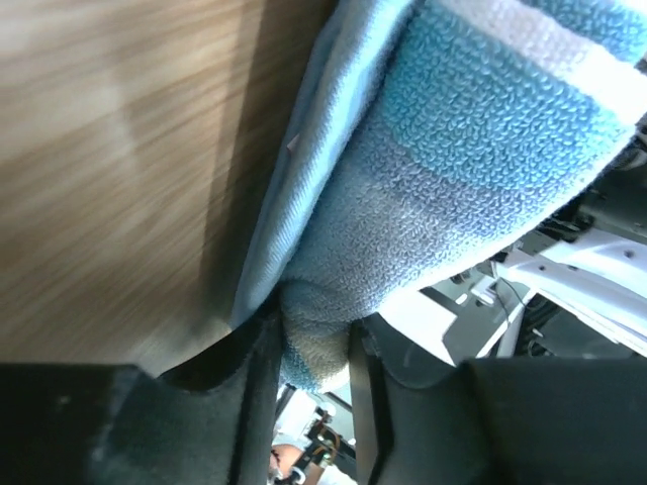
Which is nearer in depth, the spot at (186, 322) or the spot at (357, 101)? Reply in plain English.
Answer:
When the spot at (186, 322) and the spot at (357, 101) are compared by distance to the camera, the closer is the spot at (357, 101).
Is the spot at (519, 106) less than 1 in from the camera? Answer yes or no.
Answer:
No.
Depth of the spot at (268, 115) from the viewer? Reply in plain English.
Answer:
Measured from the camera, the spot at (268, 115) is 3.0 in away.
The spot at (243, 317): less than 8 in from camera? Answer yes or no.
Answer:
Yes.
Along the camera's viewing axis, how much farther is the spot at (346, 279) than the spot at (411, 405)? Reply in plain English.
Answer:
The depth of the spot at (346, 279) exceeds that of the spot at (411, 405) by 1.8 in.
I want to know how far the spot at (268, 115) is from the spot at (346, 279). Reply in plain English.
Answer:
distance from the spot at (268, 115) to the spot at (346, 279) is roughly 1.6 in
